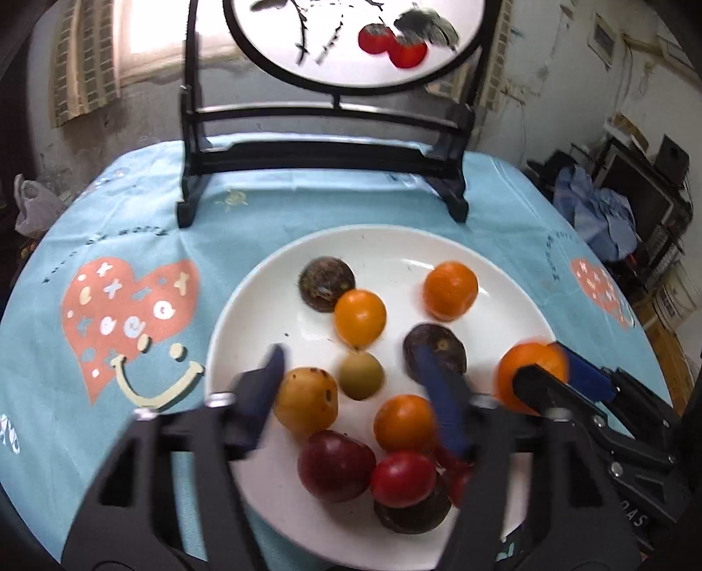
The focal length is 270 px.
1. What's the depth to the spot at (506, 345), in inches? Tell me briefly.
I'd say 7.9 inches.
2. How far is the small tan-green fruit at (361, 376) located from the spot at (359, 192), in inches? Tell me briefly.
Looks like 9.8 inches.
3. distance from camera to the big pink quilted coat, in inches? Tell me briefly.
I don't see the big pink quilted coat anywhere in the frame.
